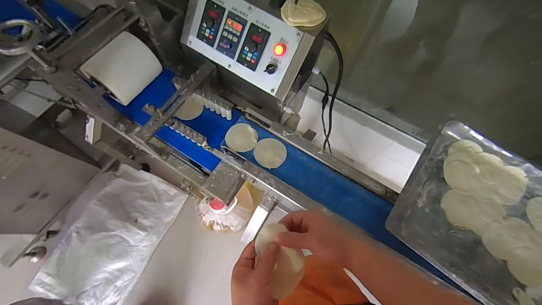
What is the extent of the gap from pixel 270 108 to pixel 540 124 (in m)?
1.338

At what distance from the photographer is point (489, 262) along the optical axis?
558 millimetres

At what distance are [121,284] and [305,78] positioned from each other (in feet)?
4.415

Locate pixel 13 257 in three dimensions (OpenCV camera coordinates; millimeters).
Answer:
(-1205, 492, 1095)

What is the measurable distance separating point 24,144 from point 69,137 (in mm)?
516

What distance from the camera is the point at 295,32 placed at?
543 millimetres

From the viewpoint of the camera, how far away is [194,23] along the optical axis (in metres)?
0.612

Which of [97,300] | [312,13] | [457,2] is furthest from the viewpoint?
[457,2]

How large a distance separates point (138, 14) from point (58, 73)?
22.5 cm

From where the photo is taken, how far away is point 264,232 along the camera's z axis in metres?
0.374

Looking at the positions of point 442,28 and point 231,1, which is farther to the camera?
point 442,28

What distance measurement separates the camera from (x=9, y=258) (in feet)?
3.556

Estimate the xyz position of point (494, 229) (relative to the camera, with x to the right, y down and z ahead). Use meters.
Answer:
(0.557, 0.192, 0.582)

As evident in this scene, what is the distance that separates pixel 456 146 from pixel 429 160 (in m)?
0.112

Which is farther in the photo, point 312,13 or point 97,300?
point 97,300

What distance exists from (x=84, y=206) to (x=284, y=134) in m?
1.312

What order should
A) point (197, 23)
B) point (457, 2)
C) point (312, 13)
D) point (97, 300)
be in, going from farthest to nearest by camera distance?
point (457, 2) → point (97, 300) → point (197, 23) → point (312, 13)

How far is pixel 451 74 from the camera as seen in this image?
1.436 meters

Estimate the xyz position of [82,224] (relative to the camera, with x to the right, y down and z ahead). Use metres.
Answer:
(-1.028, 0.392, 1.278)

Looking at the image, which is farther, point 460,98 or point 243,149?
point 460,98

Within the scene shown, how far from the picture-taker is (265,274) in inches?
13.44

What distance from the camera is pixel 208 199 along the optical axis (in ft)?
2.141

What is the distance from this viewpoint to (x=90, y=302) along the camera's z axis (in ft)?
3.771
